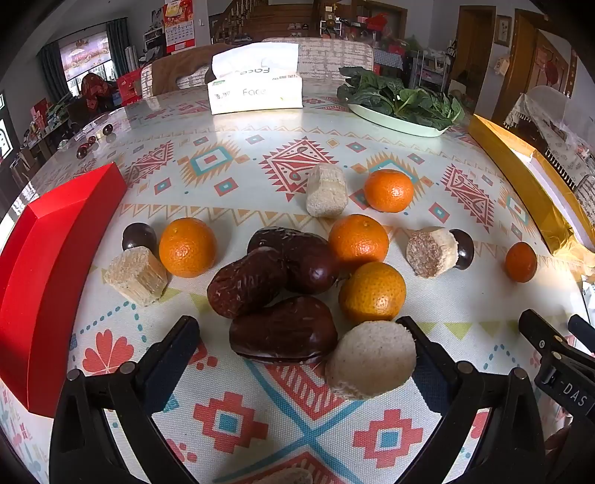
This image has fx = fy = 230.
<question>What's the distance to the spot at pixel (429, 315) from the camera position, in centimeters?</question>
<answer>11.7 centimeters.</answer>
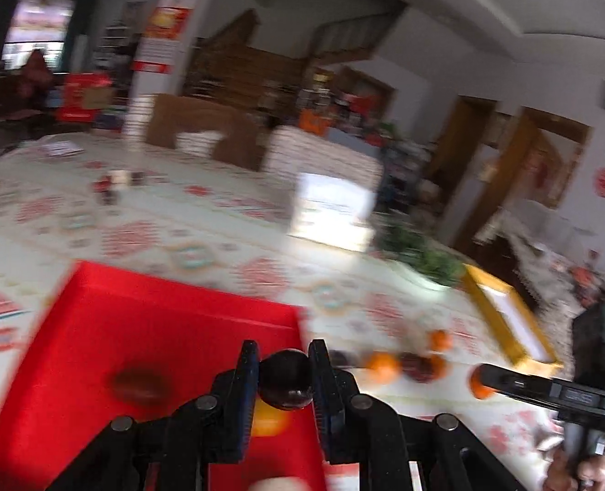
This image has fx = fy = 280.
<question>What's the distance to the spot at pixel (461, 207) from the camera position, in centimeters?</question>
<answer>287.1 centimeters.</answer>
